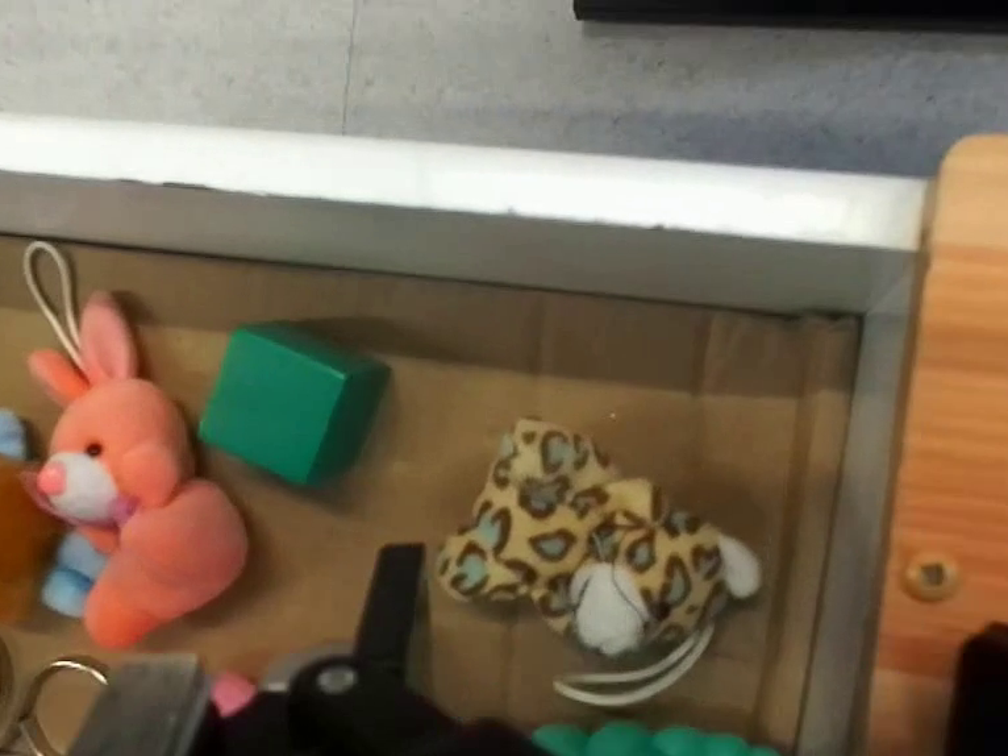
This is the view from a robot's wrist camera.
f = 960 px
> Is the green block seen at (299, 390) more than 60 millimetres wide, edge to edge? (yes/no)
No.
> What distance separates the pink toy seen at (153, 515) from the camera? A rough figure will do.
Roughly 243 millimetres.
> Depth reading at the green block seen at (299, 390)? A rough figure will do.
Roughly 231 millimetres.
